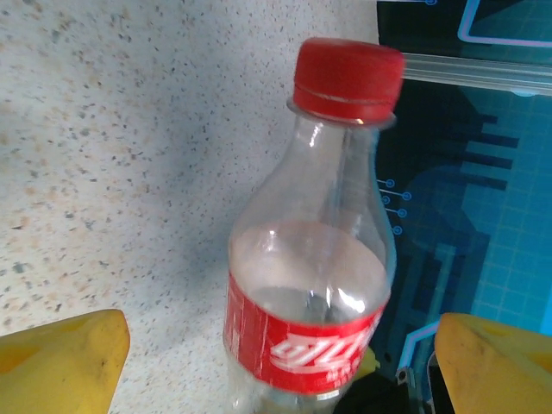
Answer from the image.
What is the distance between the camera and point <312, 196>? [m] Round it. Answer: It's about 0.11 m away.
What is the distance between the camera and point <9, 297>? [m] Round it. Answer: It's about 0.12 m away.
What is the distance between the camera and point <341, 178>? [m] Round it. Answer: It's about 0.11 m away.
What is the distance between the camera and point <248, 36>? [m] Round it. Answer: It's about 0.23 m away.
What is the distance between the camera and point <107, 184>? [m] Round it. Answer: It's about 0.15 m away.
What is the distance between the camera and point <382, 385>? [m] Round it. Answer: It's about 0.21 m away.
